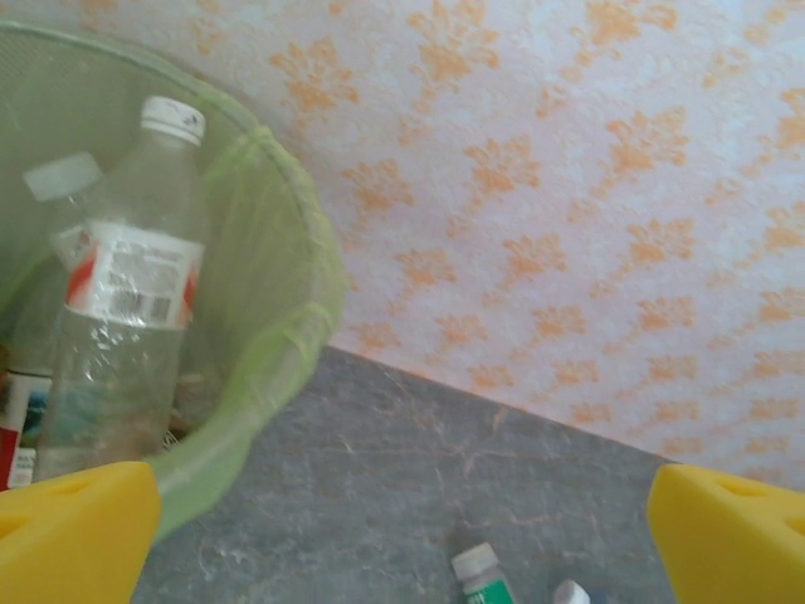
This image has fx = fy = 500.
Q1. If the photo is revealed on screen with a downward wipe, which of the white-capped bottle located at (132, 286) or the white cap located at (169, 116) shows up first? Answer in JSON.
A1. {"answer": "the white cap"}

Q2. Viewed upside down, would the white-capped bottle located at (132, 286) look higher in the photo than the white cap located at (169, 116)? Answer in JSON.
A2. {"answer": "yes"}

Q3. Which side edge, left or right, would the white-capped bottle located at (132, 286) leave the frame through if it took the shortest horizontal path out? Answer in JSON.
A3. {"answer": "left"}

